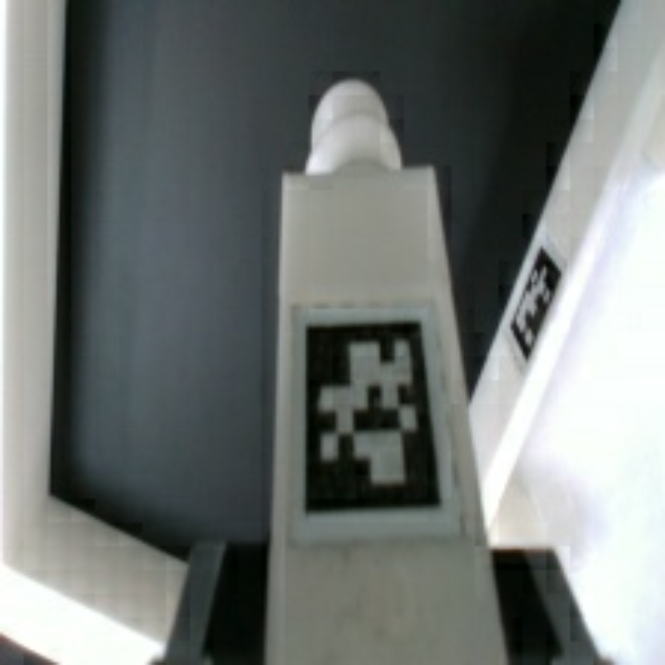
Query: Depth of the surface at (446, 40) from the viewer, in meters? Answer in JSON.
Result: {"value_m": 0.16}
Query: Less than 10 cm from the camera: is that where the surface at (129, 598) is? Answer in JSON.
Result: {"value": false}
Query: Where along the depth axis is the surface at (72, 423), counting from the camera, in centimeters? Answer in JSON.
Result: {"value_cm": 20}
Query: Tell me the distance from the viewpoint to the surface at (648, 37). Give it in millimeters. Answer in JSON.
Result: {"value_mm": 140}
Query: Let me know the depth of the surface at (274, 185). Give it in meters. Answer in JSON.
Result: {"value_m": 0.18}
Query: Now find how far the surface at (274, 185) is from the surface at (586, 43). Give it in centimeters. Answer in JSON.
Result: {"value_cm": 11}
